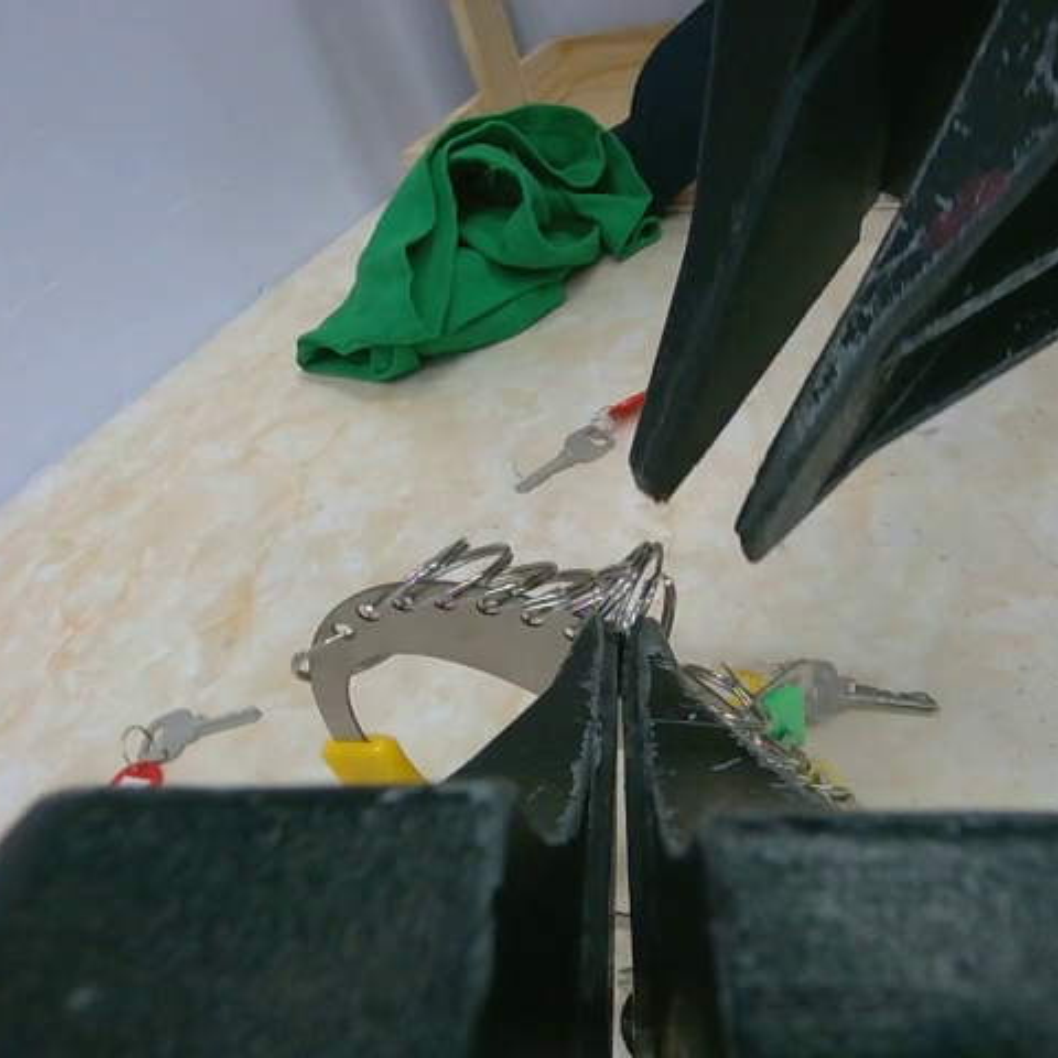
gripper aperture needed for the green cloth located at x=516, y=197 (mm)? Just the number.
105

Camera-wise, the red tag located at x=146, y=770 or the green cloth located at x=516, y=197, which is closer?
red tag

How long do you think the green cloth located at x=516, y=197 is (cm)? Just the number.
24.5

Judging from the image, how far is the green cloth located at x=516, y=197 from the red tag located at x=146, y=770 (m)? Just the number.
0.350

